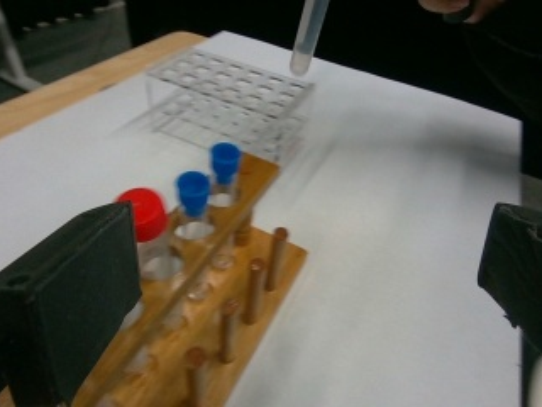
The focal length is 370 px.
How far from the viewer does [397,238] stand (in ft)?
1.080

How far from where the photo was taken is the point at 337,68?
23.17 inches

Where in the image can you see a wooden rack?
(254, 255)

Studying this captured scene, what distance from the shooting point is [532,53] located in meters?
0.329

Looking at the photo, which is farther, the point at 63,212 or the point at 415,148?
the point at 415,148

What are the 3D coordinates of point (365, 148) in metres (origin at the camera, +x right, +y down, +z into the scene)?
(0.110, -0.064, 0.430)

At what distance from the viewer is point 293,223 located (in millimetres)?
331

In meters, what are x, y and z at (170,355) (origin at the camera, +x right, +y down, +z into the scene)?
(-0.060, 0.091, 0.220)

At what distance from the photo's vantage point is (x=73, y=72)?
182.7 cm

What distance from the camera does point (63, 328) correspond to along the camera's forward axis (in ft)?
0.203

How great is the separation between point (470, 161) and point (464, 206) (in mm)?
86

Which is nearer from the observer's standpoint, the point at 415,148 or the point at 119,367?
the point at 119,367

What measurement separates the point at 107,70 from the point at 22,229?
343 millimetres

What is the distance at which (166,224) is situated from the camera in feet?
0.508

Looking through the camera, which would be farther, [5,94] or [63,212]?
[5,94]

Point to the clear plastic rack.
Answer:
[227,94]

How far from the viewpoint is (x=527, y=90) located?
1.168ft

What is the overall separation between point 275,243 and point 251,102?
6.66 inches

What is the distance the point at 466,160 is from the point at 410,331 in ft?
0.843
